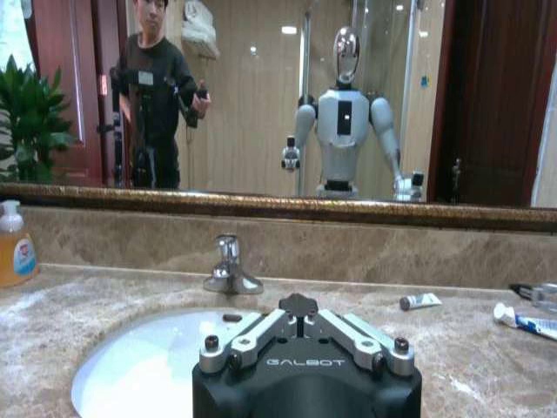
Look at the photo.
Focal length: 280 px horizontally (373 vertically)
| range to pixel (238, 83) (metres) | 2.052 |
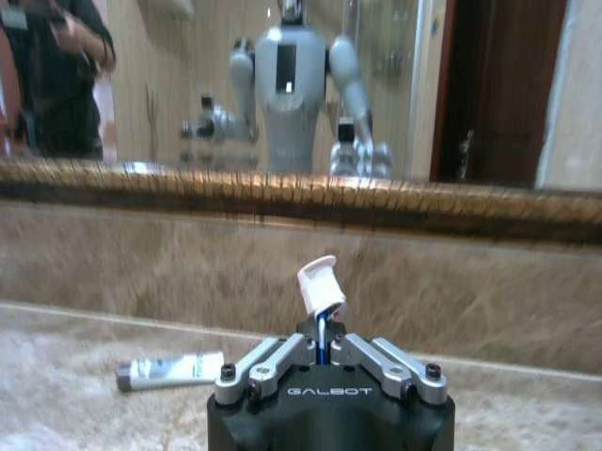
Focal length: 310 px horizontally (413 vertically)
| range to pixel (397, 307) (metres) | 0.408 |
